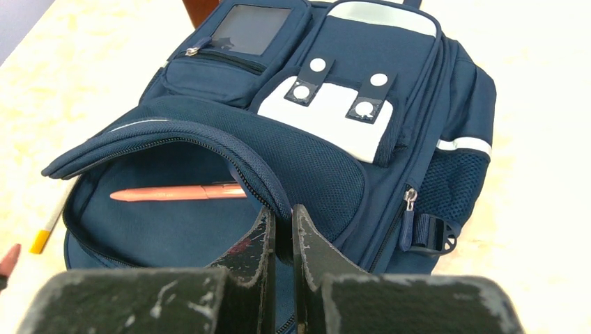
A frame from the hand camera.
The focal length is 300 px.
So which is further, the point at x=458, y=36 or the point at x=348, y=109? point at x=458, y=36
So which is further, the point at x=67, y=132 or the point at x=431, y=189? point at x=67, y=132
Does the point at x=355, y=149 lie beyond 0.1 m of the camera? Yes
